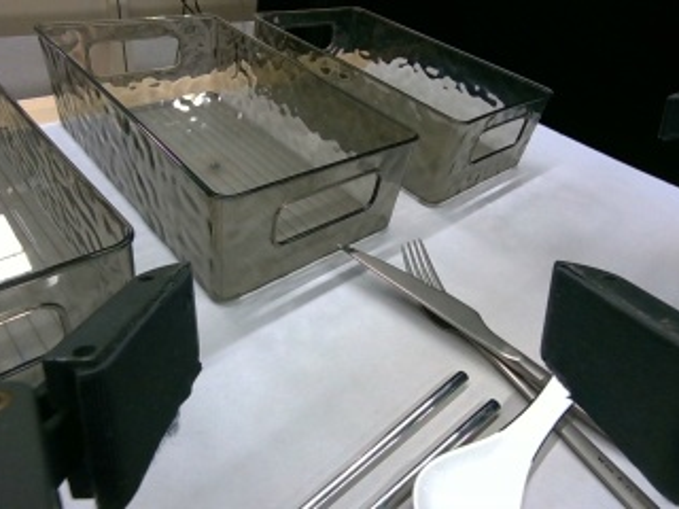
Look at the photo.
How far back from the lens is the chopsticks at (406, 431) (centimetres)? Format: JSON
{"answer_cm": 22.6}
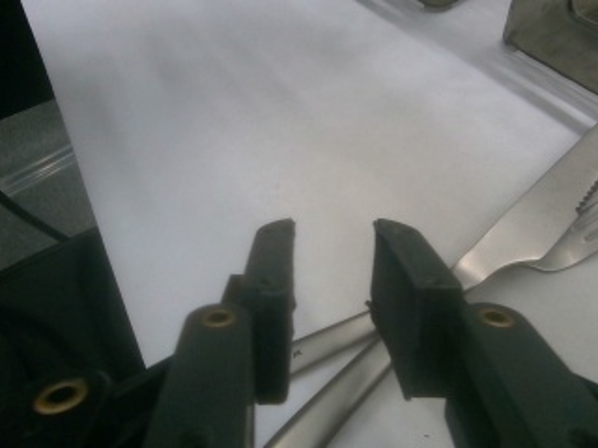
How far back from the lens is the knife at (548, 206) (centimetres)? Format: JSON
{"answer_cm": 15.7}
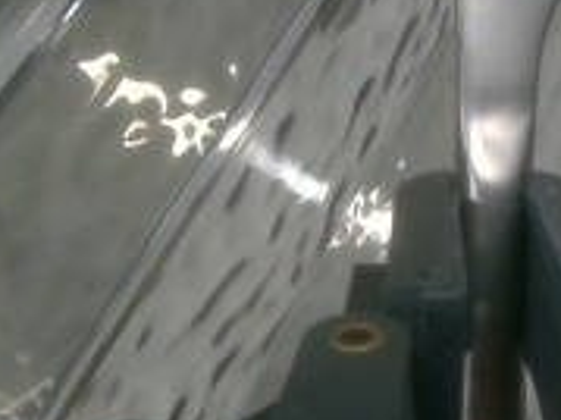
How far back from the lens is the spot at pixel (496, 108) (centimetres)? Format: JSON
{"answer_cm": 8.5}
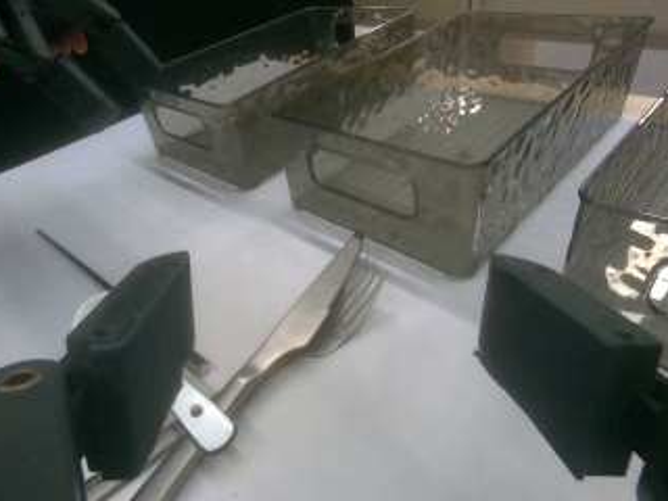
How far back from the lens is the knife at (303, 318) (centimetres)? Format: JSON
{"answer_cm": 24.2}
